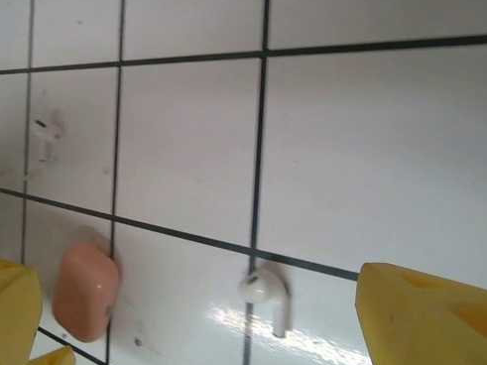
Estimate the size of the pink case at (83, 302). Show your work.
Physical span ≈ 6.1 cm
Endpoints: (75, 337), (98, 243)
Span in pixels = sqrt((98 - 75)^2 + (337 - 243)^2) = 97 px
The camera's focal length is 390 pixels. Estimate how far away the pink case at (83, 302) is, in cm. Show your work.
Distance = focal length * physical span / span in pixels = 390 * 6.1 / 97 = 24.5 cm
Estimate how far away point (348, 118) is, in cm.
17.3
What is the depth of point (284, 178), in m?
0.19
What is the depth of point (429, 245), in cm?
15.5
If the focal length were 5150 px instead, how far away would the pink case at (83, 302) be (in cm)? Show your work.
Distance = focal length * physical span / span in pixels = 5150 * 6.1 / 97 = 323.9 cm
